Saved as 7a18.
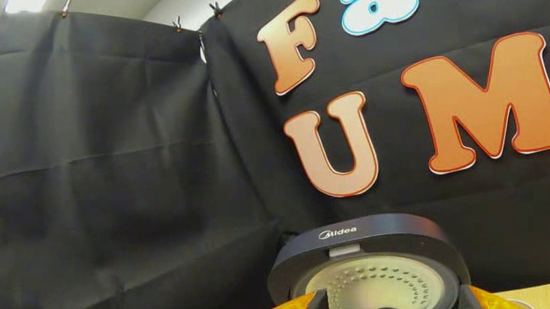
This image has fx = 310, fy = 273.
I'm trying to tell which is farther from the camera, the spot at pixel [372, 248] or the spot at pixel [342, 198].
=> The spot at pixel [342, 198].
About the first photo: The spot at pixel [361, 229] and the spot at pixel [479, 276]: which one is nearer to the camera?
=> The spot at pixel [361, 229].
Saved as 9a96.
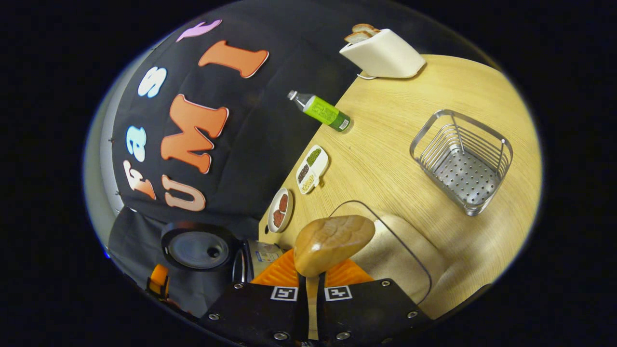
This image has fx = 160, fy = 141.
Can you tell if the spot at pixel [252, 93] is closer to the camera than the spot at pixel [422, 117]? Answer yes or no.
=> No.
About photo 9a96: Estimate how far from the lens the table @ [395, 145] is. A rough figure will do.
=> About 28 centimetres.
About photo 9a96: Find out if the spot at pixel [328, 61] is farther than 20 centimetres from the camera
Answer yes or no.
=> Yes.
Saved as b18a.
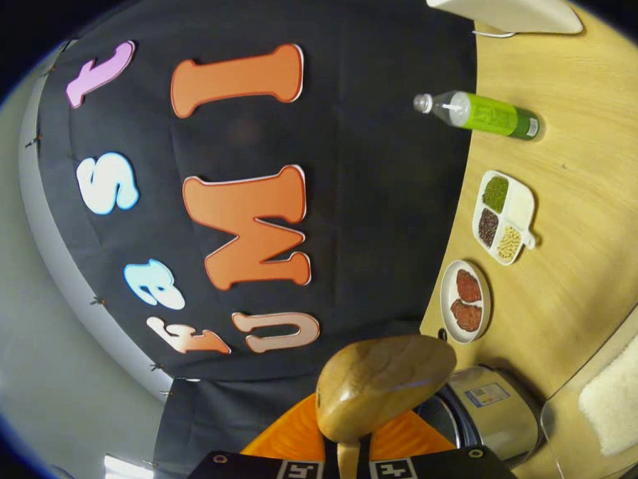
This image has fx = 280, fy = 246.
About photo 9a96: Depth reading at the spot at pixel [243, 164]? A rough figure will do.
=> About 70 centimetres.
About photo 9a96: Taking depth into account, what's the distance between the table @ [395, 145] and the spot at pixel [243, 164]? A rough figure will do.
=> About 65 centimetres.
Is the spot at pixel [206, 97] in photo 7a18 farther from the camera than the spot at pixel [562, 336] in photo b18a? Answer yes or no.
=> Yes.
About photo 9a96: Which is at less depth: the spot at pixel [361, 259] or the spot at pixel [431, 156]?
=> The spot at pixel [431, 156].
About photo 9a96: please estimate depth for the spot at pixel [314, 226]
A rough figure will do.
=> About 9 centimetres.
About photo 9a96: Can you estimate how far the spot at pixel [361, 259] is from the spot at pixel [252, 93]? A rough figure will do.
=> About 70 centimetres.
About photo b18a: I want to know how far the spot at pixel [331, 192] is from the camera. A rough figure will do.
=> About 64 centimetres.
